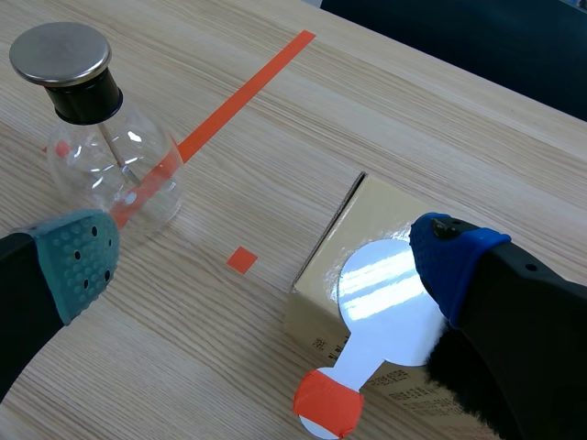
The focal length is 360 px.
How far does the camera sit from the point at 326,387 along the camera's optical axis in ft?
0.548

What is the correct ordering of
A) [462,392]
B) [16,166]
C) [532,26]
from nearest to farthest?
[462,392] → [16,166] → [532,26]

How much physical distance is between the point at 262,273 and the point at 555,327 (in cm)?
25.3

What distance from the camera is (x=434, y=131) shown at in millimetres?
411

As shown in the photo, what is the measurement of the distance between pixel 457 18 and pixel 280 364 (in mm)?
503

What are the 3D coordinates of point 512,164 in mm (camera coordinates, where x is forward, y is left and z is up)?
(393, -236, 59)

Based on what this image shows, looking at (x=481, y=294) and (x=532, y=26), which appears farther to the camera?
(x=532, y=26)

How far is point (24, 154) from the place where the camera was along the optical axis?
13.70 inches

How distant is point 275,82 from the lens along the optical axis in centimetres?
43.3

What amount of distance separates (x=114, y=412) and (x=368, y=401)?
177mm

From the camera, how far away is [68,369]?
9.96 inches

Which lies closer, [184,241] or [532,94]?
[184,241]

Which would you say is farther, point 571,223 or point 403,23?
point 403,23

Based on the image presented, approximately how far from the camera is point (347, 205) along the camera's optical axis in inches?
8.75

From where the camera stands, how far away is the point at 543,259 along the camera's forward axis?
13.08 inches

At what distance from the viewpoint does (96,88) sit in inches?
8.00

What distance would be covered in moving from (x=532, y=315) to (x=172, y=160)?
10.26 inches

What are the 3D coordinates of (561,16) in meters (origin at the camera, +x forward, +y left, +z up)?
(0.452, -0.335, 0.258)

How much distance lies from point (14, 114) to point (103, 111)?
24.6 cm

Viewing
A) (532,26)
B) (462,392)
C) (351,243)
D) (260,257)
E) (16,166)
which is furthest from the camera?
(532,26)

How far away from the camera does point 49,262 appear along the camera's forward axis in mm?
83

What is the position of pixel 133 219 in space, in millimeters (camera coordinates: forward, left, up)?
(280, 130, -1)

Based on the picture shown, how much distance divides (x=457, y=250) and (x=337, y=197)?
259 mm
